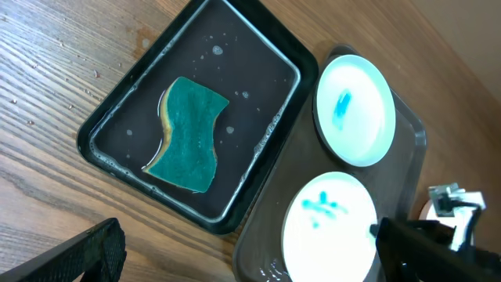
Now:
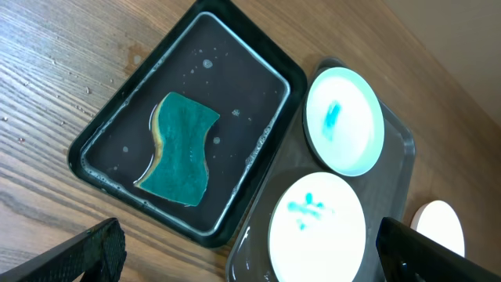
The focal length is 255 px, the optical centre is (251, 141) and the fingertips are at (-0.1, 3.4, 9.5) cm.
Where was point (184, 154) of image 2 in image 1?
[193, 140]
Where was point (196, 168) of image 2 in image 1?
[205, 154]
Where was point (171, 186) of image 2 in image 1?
[180, 172]
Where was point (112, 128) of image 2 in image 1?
[120, 112]
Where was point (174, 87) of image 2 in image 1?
[183, 72]
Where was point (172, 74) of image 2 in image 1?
[181, 59]
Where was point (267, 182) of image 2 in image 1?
[275, 171]
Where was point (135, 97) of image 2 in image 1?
[144, 81]
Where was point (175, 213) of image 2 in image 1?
[183, 199]
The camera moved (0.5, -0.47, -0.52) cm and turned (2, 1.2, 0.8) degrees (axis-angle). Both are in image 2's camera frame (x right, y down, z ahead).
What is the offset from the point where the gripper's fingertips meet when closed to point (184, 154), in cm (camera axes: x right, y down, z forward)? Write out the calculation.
Same point in image 1: (193, 140)
Lens distortion: small
Corrected for the turn = (193, 140) rotated by (-2, -1.2, -0.8) degrees = (187, 150)
Parallax in y = 150 - 154 = -4 px, too small to triangulate
Depth by eye ≈ 27.9 cm
Right of the camera = (x - centre x) * depth / focal length = (184 - 251) * 27.9 / 255 = -7.3 cm
Down from the camera = (y - centre y) * depth / focal length = (154 - 141) * 27.9 / 255 = 1.4 cm
Offset = (right, down, depth) - fingertips = (-7.3, 1.4, 27.9) - (-0.1, 3.4, 9.5) = (-7.2, -2.0, 18.4) cm
Between the fingers? no
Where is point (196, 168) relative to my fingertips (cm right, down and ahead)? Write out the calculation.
Same point in image 1: (205, 154)
Lens distortion: small
Corrected for the turn = (205, 154) rotated by (-2, -1.2, -0.8) degrees = (200, 164)
Parallax in x = 200 - 196 = 4 px, too small to triangulate
Depth by eye ≈ 28.5 cm
Right of the camera = (x - centre x) * depth / focal length = (196 - 251) * 28.5 / 255 = -6.1 cm
Down from the camera = (y - centre y) * depth / focal length = (168 - 141) * 28.5 / 255 = 3.0 cm
Offset = (right, down, depth) - fingertips = (-6.1, 3.0, 28.5) - (-0.1, 3.4, 9.5) = (-6.0, -0.4, 19.0) cm
Between the fingers? no
